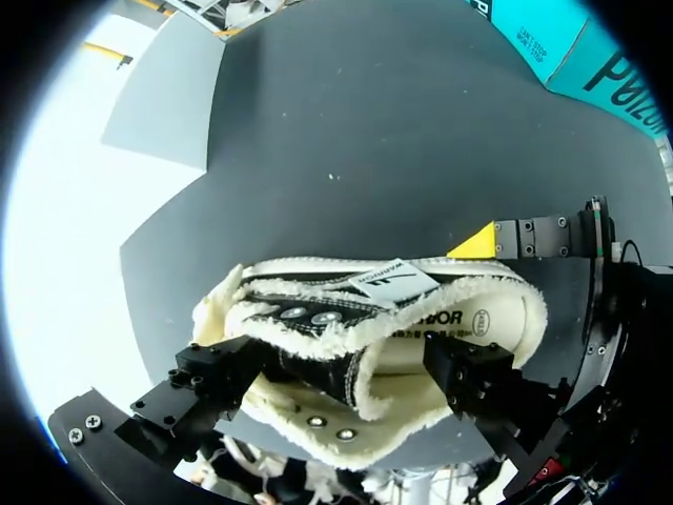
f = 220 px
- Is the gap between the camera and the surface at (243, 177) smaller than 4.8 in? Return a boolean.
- False
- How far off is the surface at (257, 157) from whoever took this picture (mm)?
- 187 mm
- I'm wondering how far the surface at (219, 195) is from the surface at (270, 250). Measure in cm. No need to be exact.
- 9 cm
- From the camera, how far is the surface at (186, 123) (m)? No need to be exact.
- 0.17 m
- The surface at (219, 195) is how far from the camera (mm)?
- 203 mm
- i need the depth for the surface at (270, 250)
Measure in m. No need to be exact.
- 0.19 m
